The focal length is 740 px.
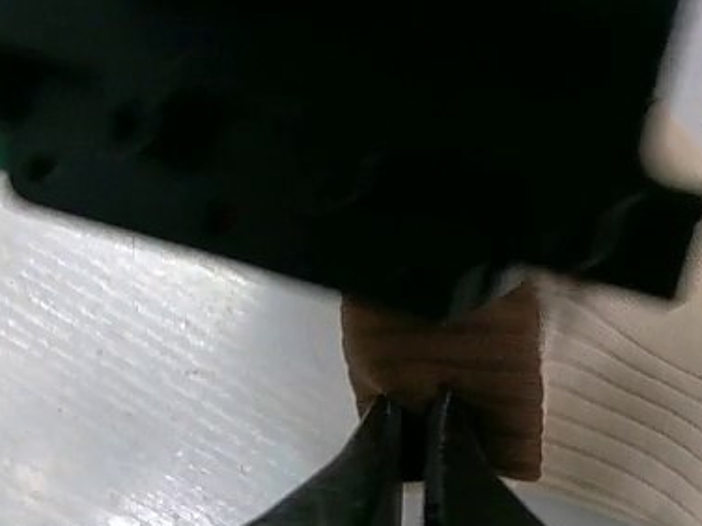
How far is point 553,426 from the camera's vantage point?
159 mm

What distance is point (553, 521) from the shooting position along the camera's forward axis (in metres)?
0.157

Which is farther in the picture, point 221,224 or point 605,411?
point 605,411

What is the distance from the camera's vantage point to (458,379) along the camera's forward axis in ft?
0.450

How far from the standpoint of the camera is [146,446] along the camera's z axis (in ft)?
0.539

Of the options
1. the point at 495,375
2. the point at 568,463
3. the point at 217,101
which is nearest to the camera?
the point at 217,101

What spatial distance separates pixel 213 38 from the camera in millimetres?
67

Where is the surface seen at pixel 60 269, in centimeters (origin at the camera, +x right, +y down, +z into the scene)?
(-6.5, 0.2, 17.5)

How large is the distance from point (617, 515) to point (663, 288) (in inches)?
4.61

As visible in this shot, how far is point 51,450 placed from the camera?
6.50 inches

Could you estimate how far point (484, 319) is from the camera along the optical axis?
139mm

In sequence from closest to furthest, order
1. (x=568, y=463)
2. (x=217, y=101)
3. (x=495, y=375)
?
1. (x=217, y=101)
2. (x=495, y=375)
3. (x=568, y=463)

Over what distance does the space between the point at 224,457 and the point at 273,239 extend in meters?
0.105

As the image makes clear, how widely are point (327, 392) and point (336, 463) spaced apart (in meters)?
0.061

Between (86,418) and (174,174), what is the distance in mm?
110

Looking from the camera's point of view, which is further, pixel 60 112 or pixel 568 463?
pixel 568 463

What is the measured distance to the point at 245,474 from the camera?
0.162m

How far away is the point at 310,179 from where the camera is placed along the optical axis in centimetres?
6.8

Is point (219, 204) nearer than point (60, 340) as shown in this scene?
Yes

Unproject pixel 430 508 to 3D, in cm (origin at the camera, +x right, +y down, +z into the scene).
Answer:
(1.0, 3.1, 8.9)

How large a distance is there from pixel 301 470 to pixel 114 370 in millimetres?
47

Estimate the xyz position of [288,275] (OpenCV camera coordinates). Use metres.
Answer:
(-0.006, 0.001, 0.071)
